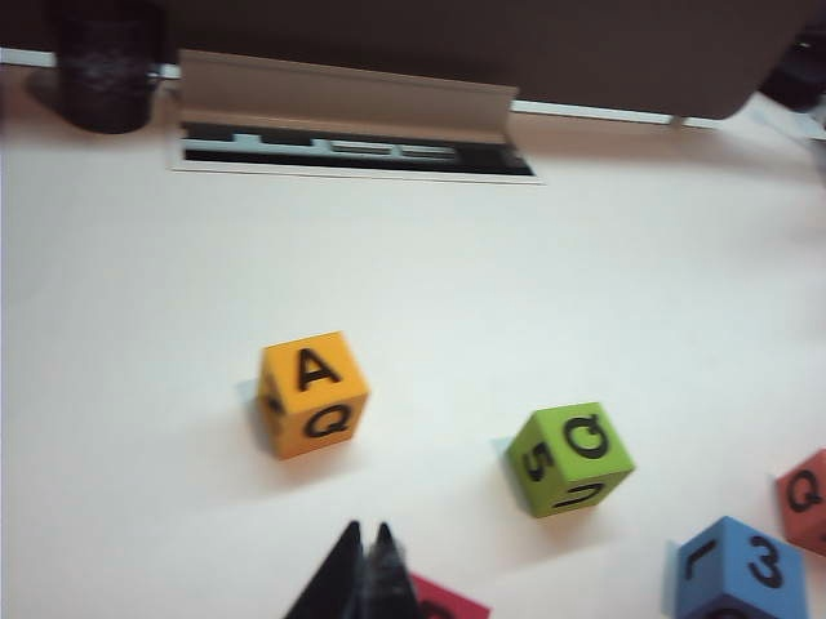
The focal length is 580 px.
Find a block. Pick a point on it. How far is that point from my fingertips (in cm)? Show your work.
Where the fingertips would meet: pixel (366, 545), depth ≈ 9.5 cm
Block: pixel (569, 458), depth ≈ 35.5 cm
Forward = object depth - fingertip depth = 35.5 - 9.5 = 26.0 cm
Right of the fingertips ≈ 9.7 cm
Down from the fingertips ≈ 5.1 cm
Distance = sqrt(forward^2 + right^2 + down^2) = sqrt(26.0^2 + 9.7^2 + 5.1^2) = 28.2 cm
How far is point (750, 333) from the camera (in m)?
0.578
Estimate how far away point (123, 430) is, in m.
0.346
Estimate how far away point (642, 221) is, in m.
0.671
